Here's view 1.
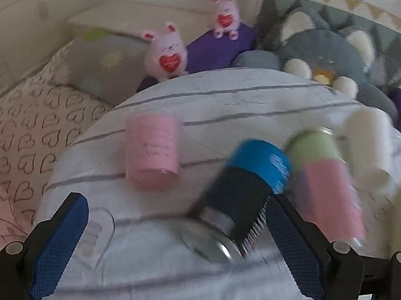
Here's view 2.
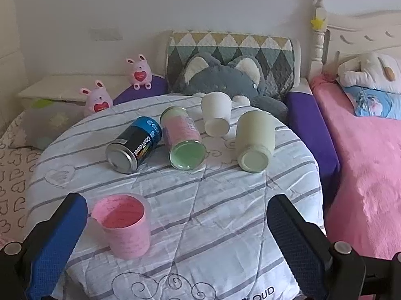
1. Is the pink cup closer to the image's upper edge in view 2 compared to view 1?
no
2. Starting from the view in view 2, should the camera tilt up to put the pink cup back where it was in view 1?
no
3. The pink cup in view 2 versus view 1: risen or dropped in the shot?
dropped
